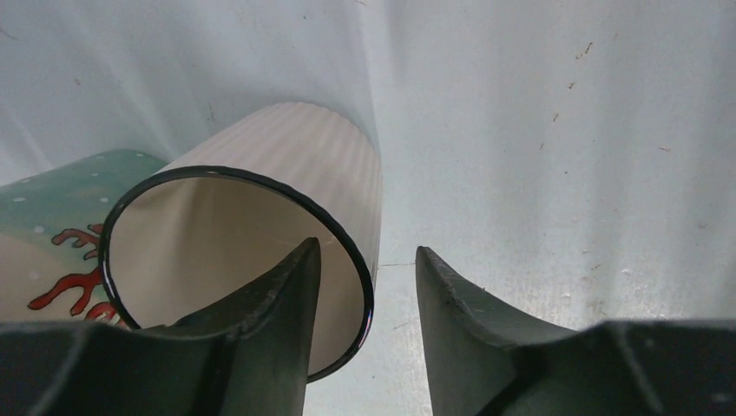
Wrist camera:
Query: A point further along the ray from the cream ribbed cup @ (295, 143) past the reindeer-print mug @ (52, 217) lies on which side of the reindeer-print mug @ (52, 217), right or left?
Result: left
Query: If the image were mistakenly rotated a full 360 degrees, which side of centre would the reindeer-print mug @ (52, 217) land on, right or left?
Result: left
